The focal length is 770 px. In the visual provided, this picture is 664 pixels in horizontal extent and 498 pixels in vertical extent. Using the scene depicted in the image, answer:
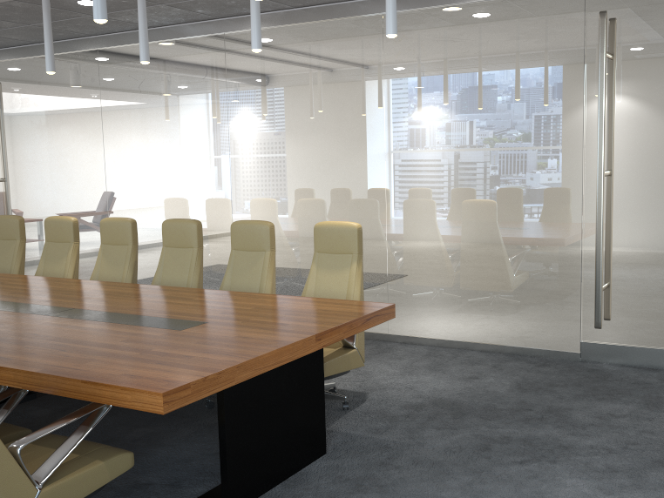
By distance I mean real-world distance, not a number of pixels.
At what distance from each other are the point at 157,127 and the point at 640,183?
5.61m

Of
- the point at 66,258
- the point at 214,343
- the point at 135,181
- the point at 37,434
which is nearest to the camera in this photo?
the point at 37,434

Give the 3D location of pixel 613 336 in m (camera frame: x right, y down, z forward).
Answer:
(2.56, 0.80, 6.92)

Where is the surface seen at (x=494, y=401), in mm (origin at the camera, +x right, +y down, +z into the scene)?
(1270, 1194, 5974)

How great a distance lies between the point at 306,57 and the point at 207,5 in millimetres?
1125

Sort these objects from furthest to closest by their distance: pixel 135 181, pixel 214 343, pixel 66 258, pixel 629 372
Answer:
pixel 135 181, pixel 66 258, pixel 629 372, pixel 214 343

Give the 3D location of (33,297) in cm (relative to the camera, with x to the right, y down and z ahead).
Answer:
(-231, 38, 610)

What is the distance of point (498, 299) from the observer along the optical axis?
7415mm

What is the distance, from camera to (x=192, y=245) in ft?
23.0

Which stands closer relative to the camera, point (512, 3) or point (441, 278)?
point (512, 3)

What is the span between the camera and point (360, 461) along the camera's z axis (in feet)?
16.0

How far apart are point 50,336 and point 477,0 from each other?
4.85m

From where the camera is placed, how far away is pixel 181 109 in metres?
9.20

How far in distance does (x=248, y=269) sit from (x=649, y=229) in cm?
351

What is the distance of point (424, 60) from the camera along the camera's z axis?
754 cm

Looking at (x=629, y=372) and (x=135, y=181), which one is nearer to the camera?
(x=629, y=372)

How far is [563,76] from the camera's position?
22.5ft

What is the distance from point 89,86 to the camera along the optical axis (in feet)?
32.6

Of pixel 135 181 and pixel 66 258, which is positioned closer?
pixel 66 258

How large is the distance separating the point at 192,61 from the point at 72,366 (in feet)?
19.1

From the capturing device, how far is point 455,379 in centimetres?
663

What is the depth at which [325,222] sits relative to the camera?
635 centimetres

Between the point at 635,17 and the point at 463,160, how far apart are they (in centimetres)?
197
